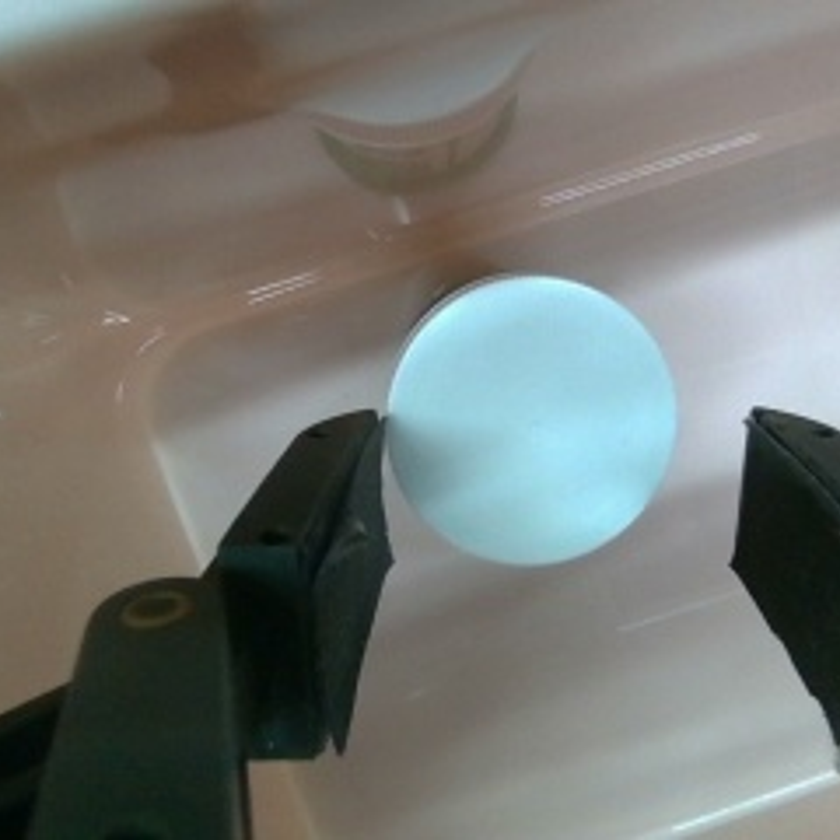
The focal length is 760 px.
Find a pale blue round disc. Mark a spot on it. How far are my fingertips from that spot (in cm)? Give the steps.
Where the fingertips would meet: at (555, 470), depth ≈ 11.4 cm
Pale blue round disc: at (533, 393), depth ≈ 10.5 cm
Forward = object depth − fingertip depth = 10.5 − 11.4 = -0.9 cm
Right of the fingertips ≈ -0.4 cm
Down from the fingertips ≈ -1.1 cm
Straight-line distance = √(forward² + right² + down²) = √((-0.9)² + (-0.4)² + (-1.1)²) = 1.5 cm
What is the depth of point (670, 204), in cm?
15.4
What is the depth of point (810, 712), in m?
0.178
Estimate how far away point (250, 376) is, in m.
0.153
